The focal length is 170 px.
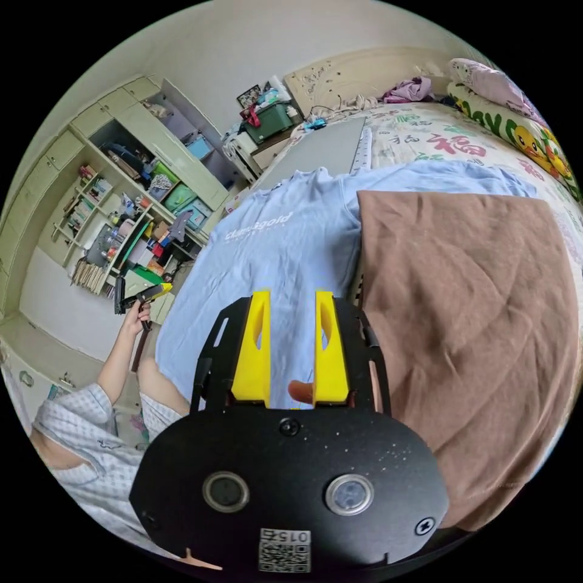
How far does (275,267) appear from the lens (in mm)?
403

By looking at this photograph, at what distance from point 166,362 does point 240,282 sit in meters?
0.418

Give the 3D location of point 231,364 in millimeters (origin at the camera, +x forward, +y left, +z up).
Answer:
(70, 26, -30)

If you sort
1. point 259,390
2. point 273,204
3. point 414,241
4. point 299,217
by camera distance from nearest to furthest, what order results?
point 259,390 < point 414,241 < point 299,217 < point 273,204

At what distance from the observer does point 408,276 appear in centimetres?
16.9

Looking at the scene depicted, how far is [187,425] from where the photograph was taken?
1.69 inches

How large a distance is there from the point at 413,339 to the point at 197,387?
0.184 m

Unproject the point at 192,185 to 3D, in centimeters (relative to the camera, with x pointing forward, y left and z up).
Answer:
(217.5, 156.8, 177.5)

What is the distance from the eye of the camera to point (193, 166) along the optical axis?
6.848 ft

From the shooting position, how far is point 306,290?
32.3 centimetres

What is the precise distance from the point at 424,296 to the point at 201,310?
0.550m

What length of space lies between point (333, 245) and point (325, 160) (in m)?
0.551

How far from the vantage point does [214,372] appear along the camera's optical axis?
0.067 metres

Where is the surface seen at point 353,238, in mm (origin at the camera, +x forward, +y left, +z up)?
(324, -129, 116)

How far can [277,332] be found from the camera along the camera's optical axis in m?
0.318

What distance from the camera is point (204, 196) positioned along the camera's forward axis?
94.57 inches

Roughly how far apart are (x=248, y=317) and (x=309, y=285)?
0.240 metres

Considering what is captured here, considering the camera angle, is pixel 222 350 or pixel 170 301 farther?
pixel 170 301

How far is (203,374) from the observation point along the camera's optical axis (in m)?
0.066

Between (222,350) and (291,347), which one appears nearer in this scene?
(222,350)

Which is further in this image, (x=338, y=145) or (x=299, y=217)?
(x=338, y=145)

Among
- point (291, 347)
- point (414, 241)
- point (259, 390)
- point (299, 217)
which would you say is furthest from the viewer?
point (299, 217)

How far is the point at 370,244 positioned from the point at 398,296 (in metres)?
0.082
